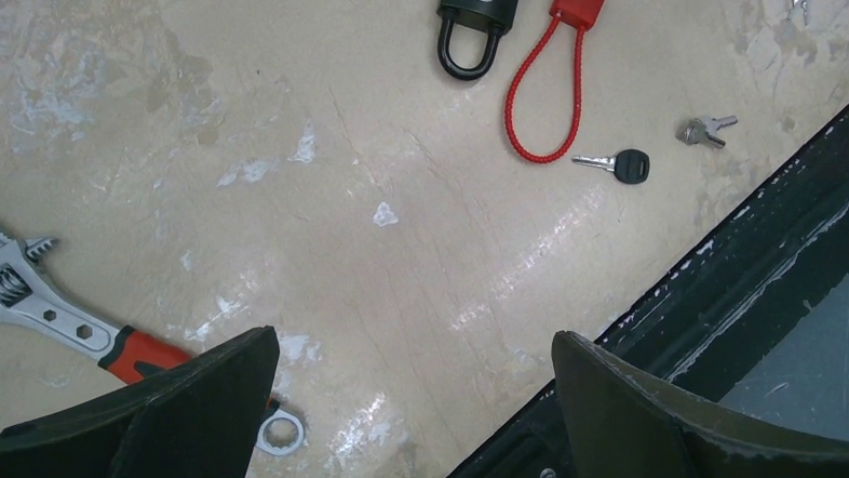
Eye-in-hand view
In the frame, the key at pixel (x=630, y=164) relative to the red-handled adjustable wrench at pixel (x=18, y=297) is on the right.
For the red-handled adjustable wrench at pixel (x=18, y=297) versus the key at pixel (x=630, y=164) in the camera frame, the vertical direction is down.
